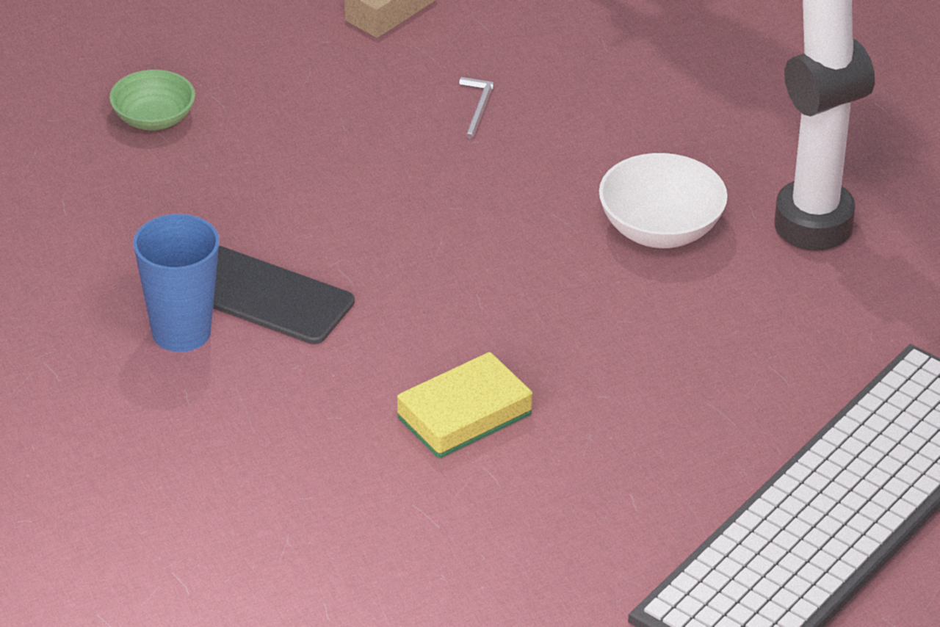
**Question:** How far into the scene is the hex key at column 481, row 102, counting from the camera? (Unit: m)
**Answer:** approximately 3.28 meters

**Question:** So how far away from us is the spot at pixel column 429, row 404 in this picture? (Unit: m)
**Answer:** approximately 2.92 meters

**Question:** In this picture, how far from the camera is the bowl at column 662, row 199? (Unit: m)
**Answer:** approximately 3.18 meters

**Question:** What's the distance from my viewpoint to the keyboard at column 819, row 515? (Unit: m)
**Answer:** approximately 2.84 meters

